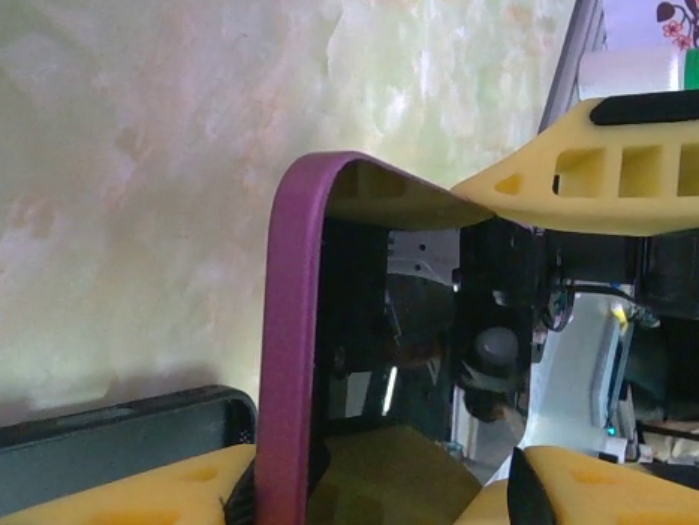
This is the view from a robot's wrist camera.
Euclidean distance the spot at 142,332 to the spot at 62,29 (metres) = 0.072
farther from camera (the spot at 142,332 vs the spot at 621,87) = spot at 621,87
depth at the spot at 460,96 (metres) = 0.311
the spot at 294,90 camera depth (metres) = 0.194
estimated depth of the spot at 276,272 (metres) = 0.074
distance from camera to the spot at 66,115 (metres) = 0.130
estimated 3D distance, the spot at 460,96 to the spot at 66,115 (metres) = 0.225
